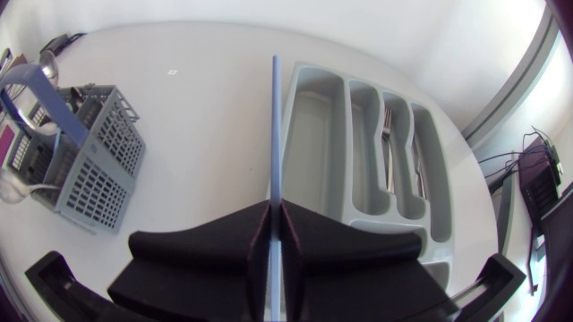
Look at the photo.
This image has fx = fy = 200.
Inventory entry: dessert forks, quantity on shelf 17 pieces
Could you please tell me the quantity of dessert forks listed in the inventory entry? The entry lists 17 pieces.
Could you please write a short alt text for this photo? A wrist-camera view of dark gripper fingers above a white surface with household storage items.
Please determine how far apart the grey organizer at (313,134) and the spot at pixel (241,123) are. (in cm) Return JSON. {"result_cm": 11.2}
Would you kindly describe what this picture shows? A gripper reaches over a white table that has a grey compartment tray with a few pieces of cutlery in it and a grey basket of utensils with a blue handle to the left.
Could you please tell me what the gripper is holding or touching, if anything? A long, thin blue object seen edge-on appears between the fingers, though it isn't clear exactly what it is.
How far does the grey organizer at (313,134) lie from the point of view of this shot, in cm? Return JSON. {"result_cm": 30.8}
